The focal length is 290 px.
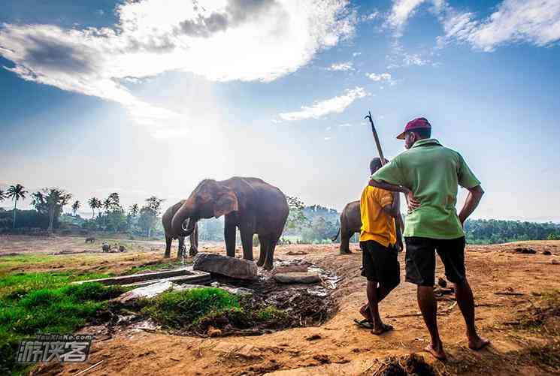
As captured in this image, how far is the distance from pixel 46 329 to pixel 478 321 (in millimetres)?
5746

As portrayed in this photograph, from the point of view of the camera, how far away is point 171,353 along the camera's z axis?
3.30 meters

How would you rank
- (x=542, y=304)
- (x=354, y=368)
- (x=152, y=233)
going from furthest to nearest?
(x=152, y=233), (x=542, y=304), (x=354, y=368)

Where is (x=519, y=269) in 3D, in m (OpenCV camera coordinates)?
(5.71, 1.93, 6.89)

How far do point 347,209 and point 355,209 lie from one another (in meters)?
0.52

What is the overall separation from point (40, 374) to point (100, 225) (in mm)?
67083

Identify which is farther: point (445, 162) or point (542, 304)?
point (542, 304)

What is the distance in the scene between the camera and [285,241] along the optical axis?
113ft

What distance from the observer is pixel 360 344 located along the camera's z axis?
3.15 metres

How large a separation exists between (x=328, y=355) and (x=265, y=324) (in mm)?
1804

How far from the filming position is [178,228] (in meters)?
9.16

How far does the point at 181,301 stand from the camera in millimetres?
4914

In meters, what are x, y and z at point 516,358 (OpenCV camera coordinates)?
(2.18, 1.57, 2.66)

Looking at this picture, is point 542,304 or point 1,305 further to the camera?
point 1,305

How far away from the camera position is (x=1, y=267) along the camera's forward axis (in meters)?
13.9

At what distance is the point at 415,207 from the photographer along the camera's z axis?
9.93 ft

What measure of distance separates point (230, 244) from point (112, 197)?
66211mm

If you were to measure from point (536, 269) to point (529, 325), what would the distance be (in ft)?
14.6

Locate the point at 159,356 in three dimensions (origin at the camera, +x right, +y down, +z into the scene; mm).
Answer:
(-1348, 1895, 3240)

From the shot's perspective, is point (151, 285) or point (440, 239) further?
point (151, 285)

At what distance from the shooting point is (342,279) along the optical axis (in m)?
7.79

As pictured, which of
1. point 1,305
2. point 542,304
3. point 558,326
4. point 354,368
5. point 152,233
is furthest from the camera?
point 152,233

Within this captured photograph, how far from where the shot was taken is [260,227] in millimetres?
10398
